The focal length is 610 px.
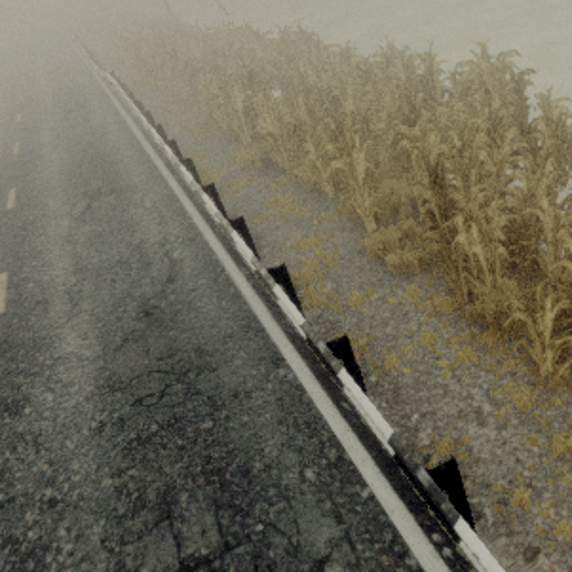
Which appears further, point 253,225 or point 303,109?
point 303,109

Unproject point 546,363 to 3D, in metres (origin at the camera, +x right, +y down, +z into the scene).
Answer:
(2.75, 0.81, 6.24)

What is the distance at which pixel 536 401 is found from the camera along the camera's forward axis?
6.26 metres

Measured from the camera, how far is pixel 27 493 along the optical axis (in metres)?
7.55

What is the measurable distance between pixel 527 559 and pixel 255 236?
7.55 metres

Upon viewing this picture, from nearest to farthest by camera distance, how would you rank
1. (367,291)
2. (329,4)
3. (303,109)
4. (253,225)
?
(367,291) < (253,225) < (303,109) < (329,4)

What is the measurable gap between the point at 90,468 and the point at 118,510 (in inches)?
33.0

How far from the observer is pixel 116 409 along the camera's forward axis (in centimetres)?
823

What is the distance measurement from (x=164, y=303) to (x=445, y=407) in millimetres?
5066

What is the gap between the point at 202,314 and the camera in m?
9.48

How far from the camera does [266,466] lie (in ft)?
21.9

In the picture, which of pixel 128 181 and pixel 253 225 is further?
pixel 128 181

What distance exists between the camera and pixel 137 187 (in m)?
15.2

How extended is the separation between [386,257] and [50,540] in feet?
16.6

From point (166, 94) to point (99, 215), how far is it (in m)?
11.9

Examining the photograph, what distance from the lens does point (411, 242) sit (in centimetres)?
945

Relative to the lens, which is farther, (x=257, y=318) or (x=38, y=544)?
(x=257, y=318)

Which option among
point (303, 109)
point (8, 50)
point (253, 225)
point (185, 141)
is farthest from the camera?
point (8, 50)

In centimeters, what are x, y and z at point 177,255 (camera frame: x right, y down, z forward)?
(-185, -63, 1141)

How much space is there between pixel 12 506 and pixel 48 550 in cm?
94

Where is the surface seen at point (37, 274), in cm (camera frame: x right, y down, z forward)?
(-452, -35, 1247)

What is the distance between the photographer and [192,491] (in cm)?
674

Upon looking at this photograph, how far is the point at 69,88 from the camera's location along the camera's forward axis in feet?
100
